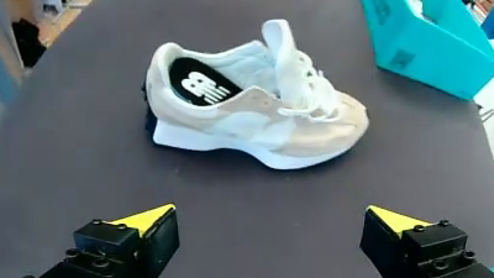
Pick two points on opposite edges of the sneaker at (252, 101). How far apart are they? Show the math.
True size ≈ 21.6 cm
Edge pixels: (155, 123), (331, 84)
Size in pixels = √((331 − 155)² + (123 − 84)²) = 180 px
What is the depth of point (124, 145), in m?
0.299
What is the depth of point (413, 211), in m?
0.331
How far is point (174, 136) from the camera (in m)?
0.296
